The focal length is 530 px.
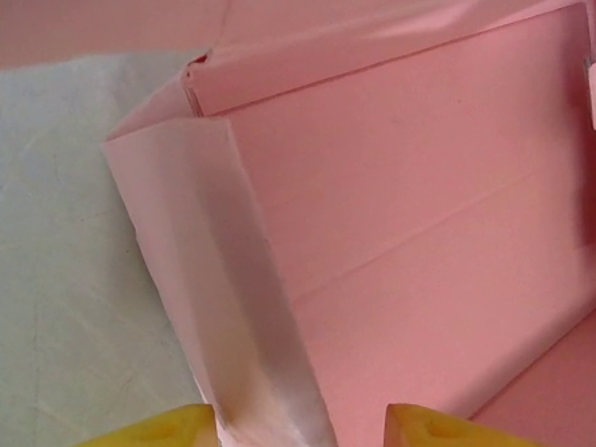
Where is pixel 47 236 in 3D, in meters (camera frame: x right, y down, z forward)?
(-0.042, 0.002, 0.087)

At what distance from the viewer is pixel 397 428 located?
8.0 centimetres

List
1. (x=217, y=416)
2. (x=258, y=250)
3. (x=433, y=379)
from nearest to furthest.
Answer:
(x=258, y=250) < (x=217, y=416) < (x=433, y=379)

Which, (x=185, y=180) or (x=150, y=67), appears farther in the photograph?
(x=150, y=67)

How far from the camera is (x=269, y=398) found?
7.3 centimetres

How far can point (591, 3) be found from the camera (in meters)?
0.151

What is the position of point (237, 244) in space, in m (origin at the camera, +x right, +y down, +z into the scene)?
(-0.008, 0.003, 0.066)

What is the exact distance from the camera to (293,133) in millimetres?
112

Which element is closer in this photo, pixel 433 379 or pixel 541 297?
pixel 433 379

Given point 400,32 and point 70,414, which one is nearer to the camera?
point 70,414

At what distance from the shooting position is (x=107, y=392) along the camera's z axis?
94 millimetres

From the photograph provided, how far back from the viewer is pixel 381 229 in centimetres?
12.6

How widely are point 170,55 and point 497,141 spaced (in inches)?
3.67

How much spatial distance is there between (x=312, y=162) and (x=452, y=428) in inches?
2.39

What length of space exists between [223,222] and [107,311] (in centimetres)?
4.0

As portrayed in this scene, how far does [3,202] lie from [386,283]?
3.33 inches

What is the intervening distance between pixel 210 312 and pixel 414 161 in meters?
0.072

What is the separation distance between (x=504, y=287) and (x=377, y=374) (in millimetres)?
50

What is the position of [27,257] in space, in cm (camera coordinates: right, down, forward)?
(-4.4, 0.6, 8.5)

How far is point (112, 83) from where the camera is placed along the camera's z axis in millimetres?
91

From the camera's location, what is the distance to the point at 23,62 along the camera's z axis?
83 mm

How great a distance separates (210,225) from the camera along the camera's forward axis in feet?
0.222

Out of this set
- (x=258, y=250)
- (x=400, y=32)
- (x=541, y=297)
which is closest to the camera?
(x=258, y=250)
